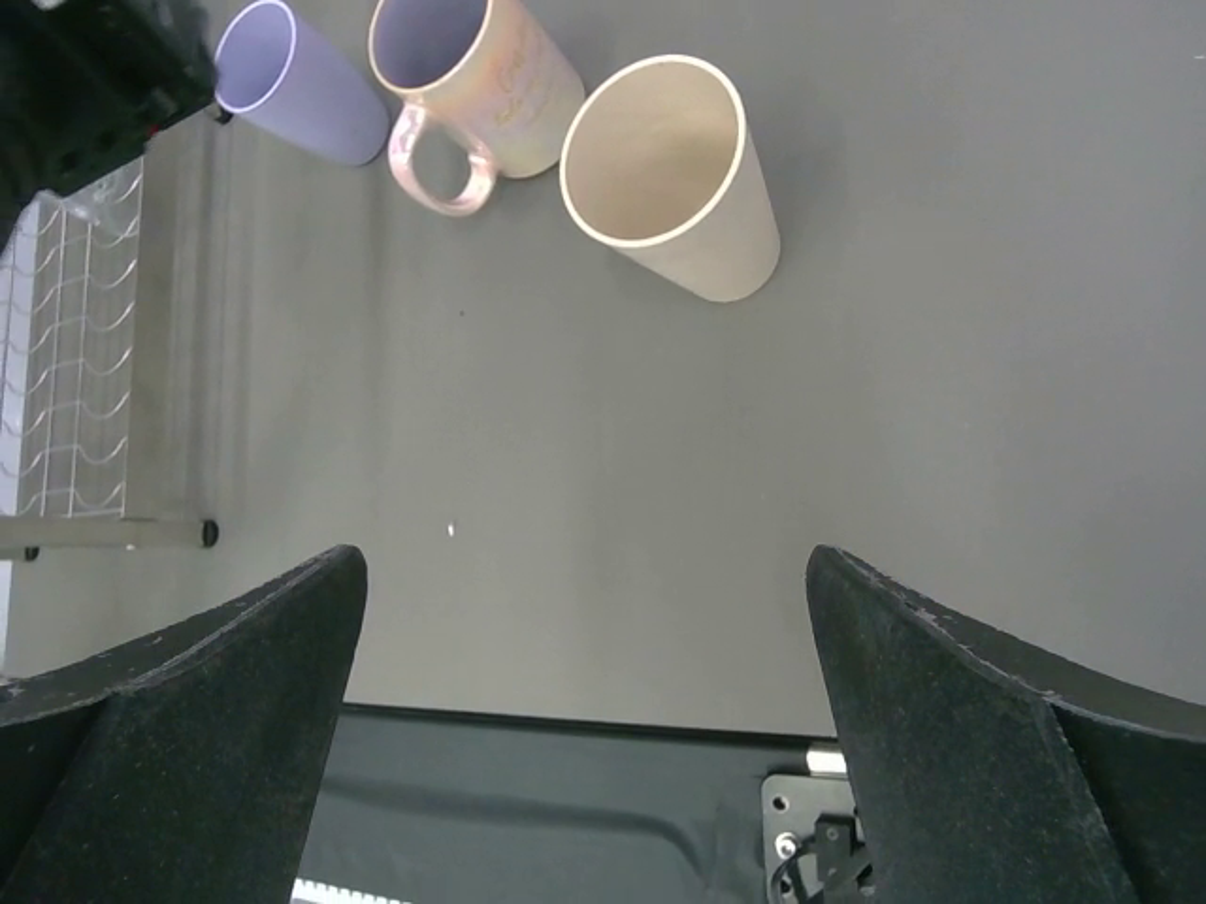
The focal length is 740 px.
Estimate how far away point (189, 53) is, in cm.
28.1
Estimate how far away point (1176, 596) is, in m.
0.326
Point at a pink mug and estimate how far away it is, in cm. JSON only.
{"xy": [472, 83], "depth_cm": 40.4}
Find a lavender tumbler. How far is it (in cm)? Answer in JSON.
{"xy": [293, 83], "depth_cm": 48.0}
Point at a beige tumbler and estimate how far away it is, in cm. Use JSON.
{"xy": [669, 174], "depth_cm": 39.4}
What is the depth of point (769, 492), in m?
0.411
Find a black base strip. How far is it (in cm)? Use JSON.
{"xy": [566, 791], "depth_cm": 44.1}
